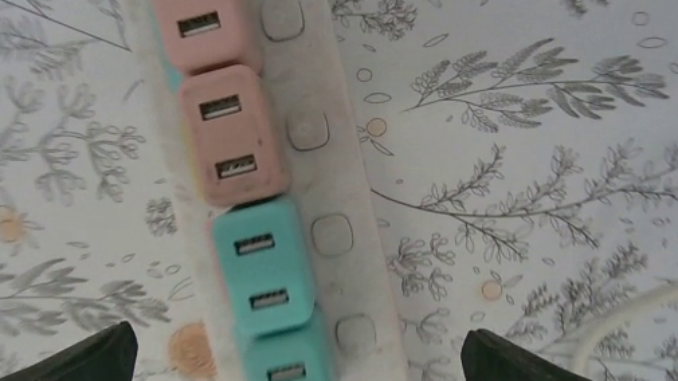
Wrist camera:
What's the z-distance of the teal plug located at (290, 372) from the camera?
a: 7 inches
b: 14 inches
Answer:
a
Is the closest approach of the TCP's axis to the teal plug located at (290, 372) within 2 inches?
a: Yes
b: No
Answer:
a
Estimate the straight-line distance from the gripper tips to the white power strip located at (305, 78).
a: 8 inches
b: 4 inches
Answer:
b
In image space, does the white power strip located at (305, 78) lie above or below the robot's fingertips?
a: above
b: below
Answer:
a
